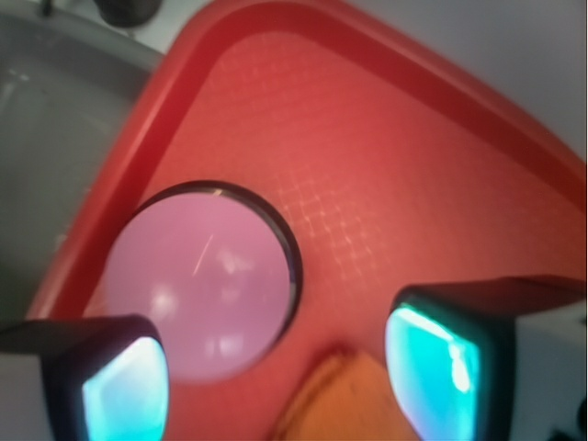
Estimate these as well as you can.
1. If you measured from the camera, would pixel [237, 221] or pixel [375, 353] be closer?
Pixel [237, 221] is closer.
2. What's the depth of pixel [236, 386] in this frame? I need it in centimetres.
It's about 14.2cm away.
3. So how far away from us is pixel [437, 174] in this picture? I need it in centimetres.
Roughly 15.3cm.
4. Nearer to camera: pixel [295, 155], or the pink button at [197, 276]?
The pink button at [197, 276] is in front.
5. Find the distance between pixel [393, 21] and the camera. I need it in centimetres.
15.4cm, roughly.
